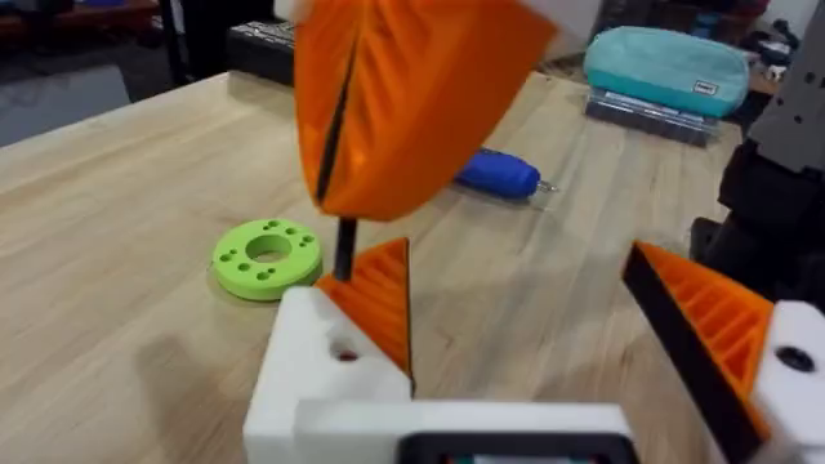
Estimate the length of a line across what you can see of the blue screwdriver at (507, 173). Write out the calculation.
Actual size ≈ 4.8 cm
Edge pixels: (499, 198), (513, 156)
Apparent size = sqrt((513 - 499)^2 + (198 - 156)^2) = 44 px
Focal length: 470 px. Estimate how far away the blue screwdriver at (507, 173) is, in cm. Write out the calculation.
Distance = focal length * actual size / apparent size = 470 * 4.8 / 44 = 51.3 cm
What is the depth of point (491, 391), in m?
0.33
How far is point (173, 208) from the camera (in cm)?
45.9
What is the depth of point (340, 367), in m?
0.15
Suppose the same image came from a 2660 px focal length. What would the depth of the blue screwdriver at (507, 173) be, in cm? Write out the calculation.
Distance = focal length * actual size / apparent size = 2660 * 4.8 / 44 = 290.2 cm
